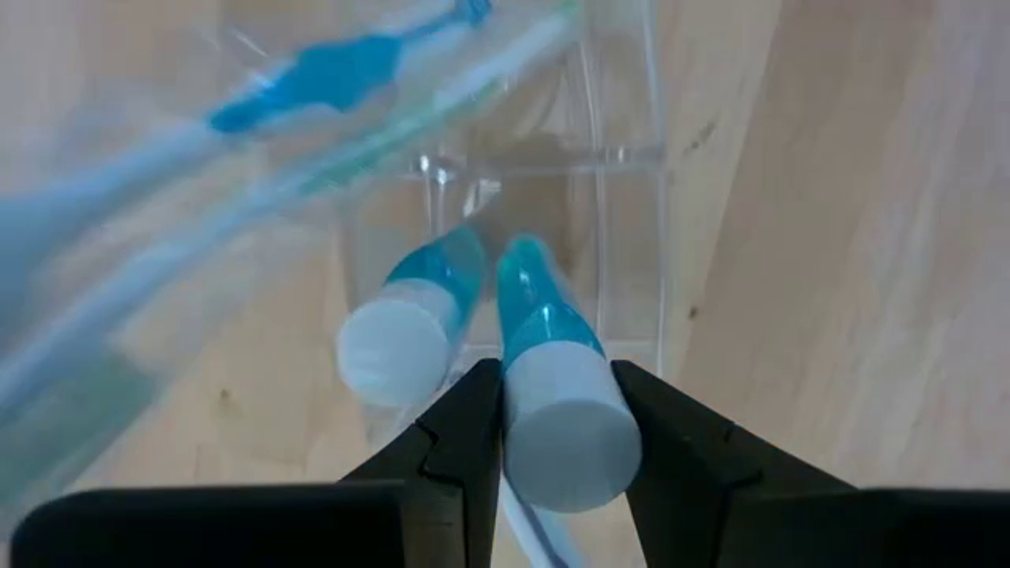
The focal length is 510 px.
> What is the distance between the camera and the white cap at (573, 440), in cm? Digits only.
7.9
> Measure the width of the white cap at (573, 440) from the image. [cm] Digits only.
2.0
